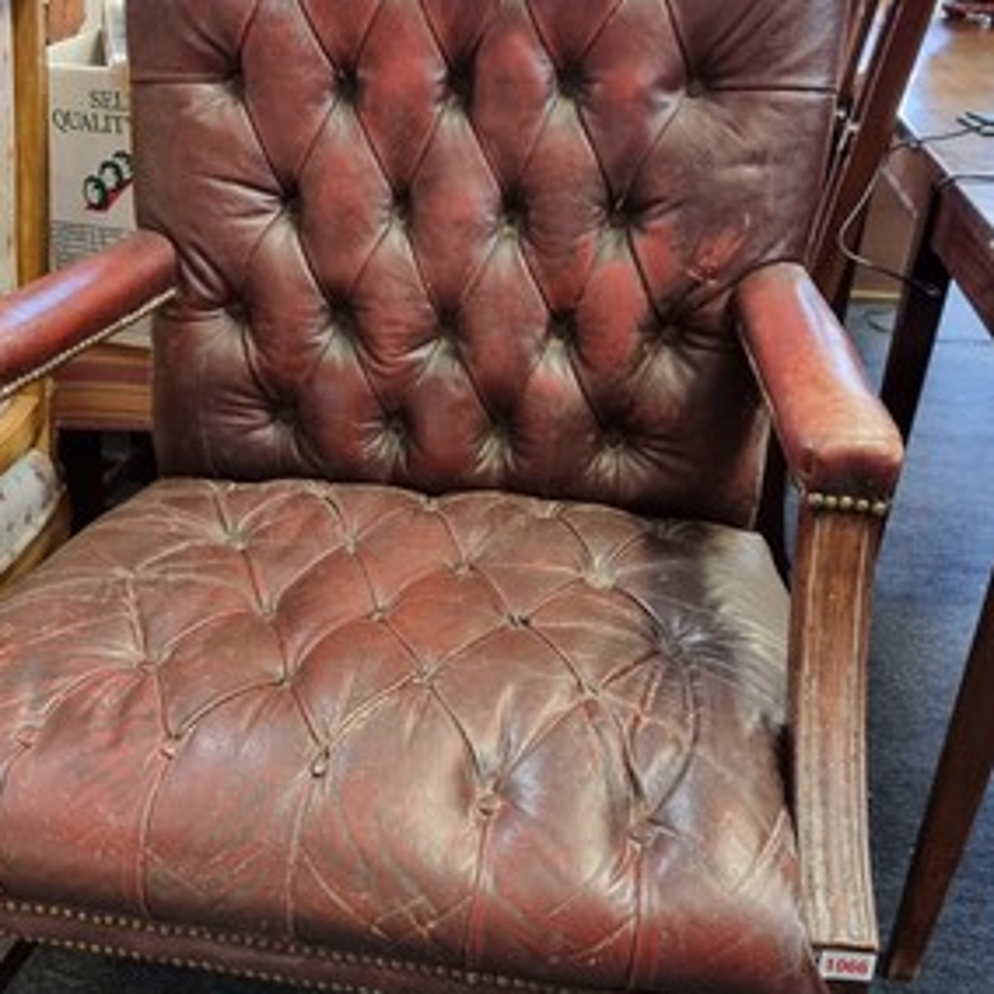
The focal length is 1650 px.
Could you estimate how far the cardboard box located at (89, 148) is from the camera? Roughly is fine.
It's 169 cm away.
